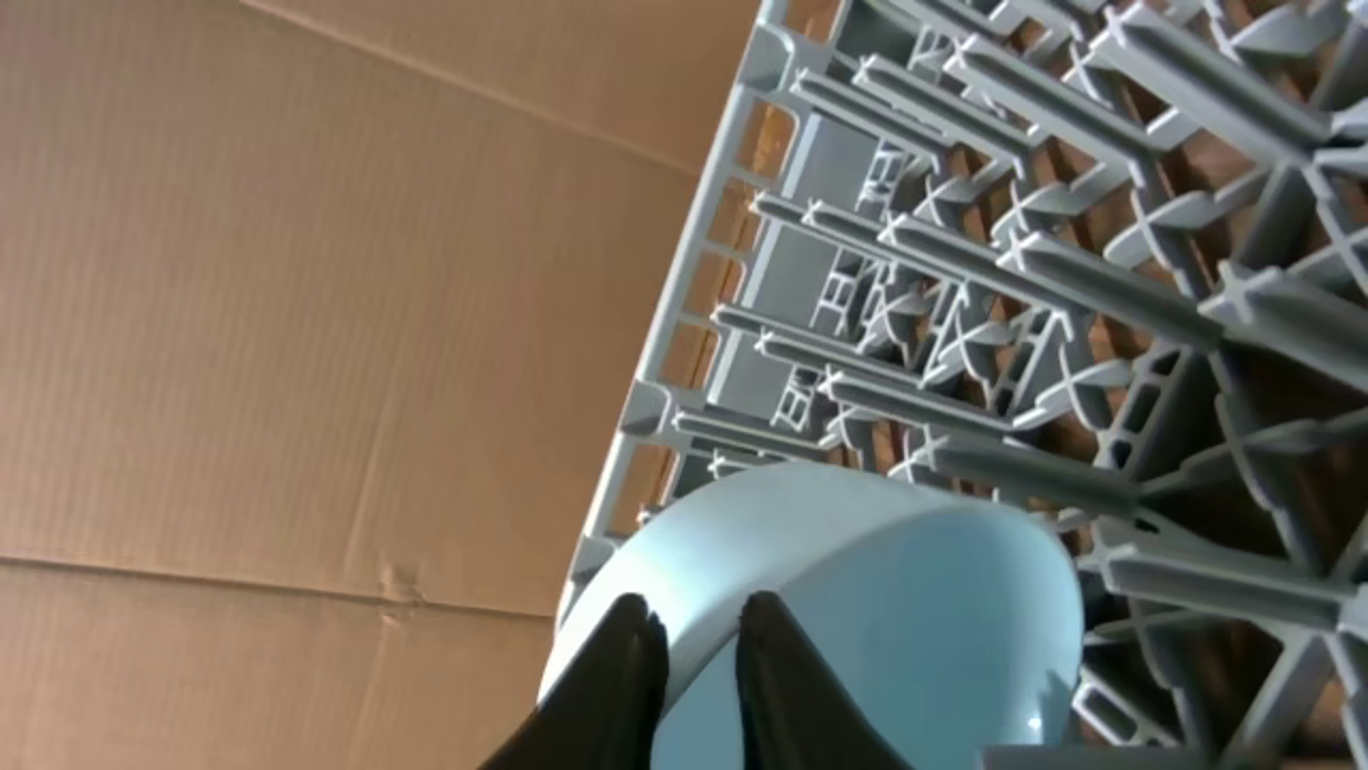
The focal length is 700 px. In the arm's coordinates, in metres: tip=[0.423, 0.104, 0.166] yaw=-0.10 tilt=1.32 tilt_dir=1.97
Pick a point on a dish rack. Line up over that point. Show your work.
Dish rack: pixel (1042, 321)
Where the gripper would land: (1304, 711)
Gap right in the image ≈ -0.034 m
Gap up in the image ≈ 0.140 m
Image right, in the arm's axes = (cos(yaw), sin(yaw)) = (cos(-0.10), sin(-0.10)) = (0.995, -0.100)
Image up, in the arm's axes = (-sin(yaw), cos(yaw)) = (0.100, 0.995)
Move = gap right × image right + gap up × image up = -0.034 × (0.995, -0.100) + 0.140 × (0.100, 0.995) = (-0.020, 0.143) m
Goal = tip + move = (0.423, 0.104) + (-0.020, 0.143) = (0.403, 0.247) m
Distance to move = √((-0.020)² + 0.143²) = 0.144 m
Lined up to begin with (within 0.02 m)? 0.144 ≥ 0.02, so no
